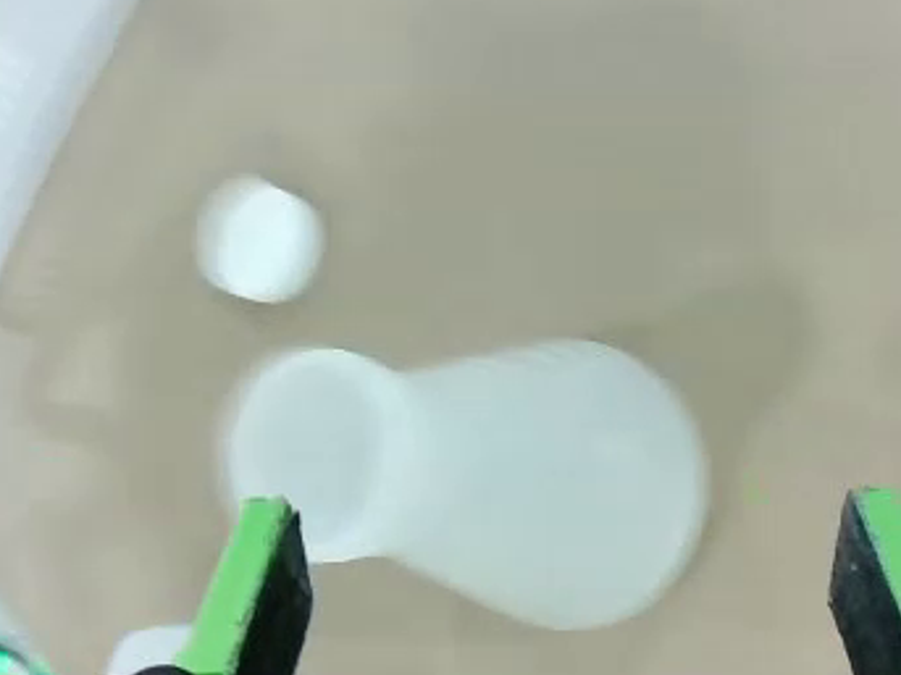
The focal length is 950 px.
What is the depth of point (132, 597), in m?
0.43
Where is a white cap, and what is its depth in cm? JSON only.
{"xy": [261, 232], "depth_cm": 43.0}
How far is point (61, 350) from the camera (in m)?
0.48
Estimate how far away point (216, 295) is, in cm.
44.2
